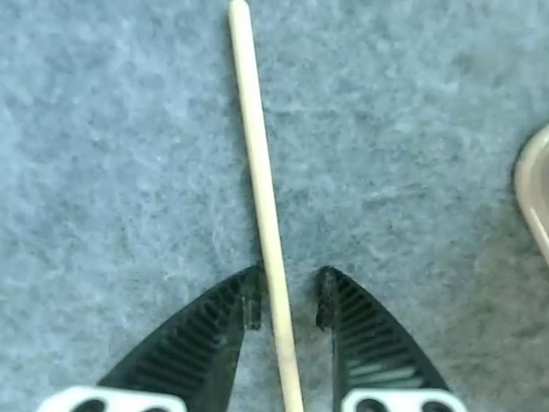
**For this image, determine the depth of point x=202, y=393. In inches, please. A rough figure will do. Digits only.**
3

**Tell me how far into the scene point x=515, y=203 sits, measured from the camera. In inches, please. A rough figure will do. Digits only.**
5

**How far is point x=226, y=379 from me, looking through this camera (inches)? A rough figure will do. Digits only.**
4

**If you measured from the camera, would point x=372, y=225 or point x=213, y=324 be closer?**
point x=213, y=324

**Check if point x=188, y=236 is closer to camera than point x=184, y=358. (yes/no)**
no

